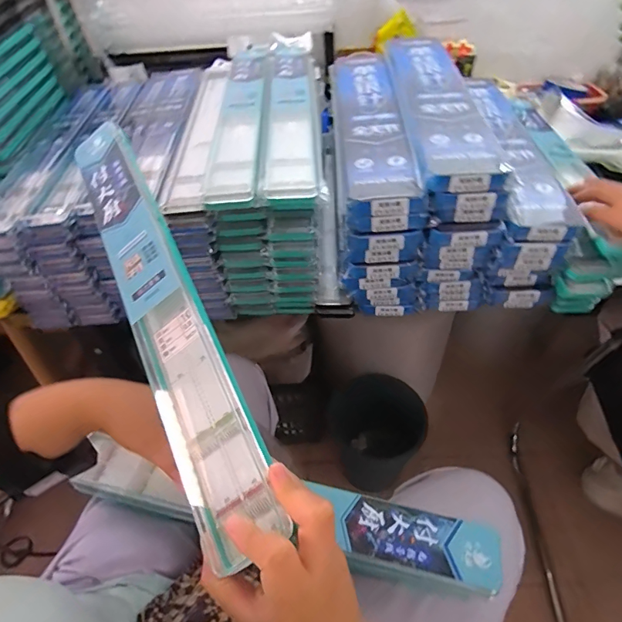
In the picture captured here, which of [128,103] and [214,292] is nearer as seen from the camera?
[214,292]

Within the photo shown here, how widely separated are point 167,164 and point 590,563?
121.1cm

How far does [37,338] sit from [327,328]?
0.69m

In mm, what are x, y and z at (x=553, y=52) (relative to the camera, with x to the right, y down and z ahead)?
(554, -591, 985)

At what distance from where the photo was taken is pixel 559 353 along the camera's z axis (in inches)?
49.75

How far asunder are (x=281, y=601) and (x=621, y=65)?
1.21 m

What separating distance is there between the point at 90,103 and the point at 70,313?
42.2 cm

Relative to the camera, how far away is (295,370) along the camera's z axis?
1021 mm

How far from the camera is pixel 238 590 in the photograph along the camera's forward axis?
261 mm

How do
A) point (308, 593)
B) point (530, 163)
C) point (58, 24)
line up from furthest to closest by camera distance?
point (58, 24)
point (530, 163)
point (308, 593)

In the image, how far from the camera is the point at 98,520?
0.46m

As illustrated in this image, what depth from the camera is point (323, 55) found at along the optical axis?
93.8cm

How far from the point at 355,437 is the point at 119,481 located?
0.76 meters

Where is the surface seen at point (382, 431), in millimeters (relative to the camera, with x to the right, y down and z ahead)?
(185, 311, 1119)

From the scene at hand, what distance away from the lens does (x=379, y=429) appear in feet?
3.68

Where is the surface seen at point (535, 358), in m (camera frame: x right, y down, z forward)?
(0.683, 0.145, 1.313)

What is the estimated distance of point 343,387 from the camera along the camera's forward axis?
1080mm

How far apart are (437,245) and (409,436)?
735mm

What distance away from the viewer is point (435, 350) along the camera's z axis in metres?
1.04

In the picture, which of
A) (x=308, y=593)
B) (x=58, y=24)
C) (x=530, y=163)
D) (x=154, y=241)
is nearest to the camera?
(x=308, y=593)

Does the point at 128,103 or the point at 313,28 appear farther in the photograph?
the point at 313,28

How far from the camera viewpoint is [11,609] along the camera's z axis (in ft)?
0.77

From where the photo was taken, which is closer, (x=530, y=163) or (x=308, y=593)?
(x=308, y=593)
